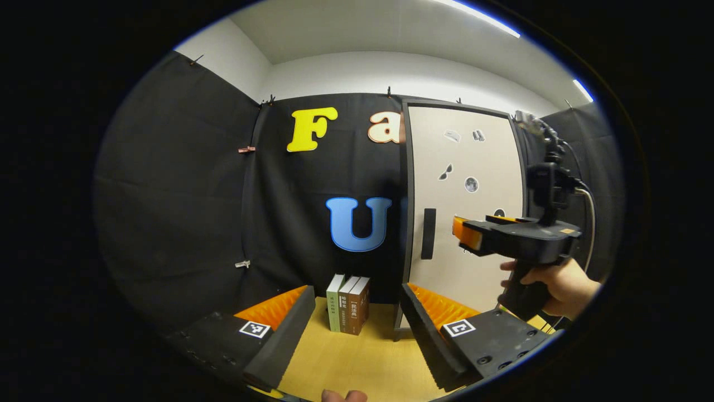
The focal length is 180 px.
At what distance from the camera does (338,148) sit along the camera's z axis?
0.912m

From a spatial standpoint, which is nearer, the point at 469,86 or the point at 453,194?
the point at 453,194

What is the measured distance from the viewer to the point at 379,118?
3.002ft

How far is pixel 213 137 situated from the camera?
1.810 feet

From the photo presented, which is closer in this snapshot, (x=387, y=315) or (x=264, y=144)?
(x=387, y=315)

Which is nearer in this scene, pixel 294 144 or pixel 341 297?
pixel 341 297

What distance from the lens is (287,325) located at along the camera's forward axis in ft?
0.257

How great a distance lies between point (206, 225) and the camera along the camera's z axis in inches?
21.28

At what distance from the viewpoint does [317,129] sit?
35.80 inches

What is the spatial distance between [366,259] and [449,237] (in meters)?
0.550

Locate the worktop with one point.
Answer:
(357, 357)

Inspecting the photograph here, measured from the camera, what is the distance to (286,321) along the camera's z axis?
83 mm

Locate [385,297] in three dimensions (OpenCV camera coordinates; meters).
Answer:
(0.163, 0.593, 0.865)

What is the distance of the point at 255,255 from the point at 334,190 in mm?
586

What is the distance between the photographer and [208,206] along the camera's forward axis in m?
0.559

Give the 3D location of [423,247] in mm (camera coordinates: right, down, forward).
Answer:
(178, 130, 438)

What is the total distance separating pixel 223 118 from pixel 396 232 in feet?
3.614

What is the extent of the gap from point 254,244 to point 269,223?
156mm

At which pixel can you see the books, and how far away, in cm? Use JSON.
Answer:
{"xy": [353, 301], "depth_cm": 53.8}
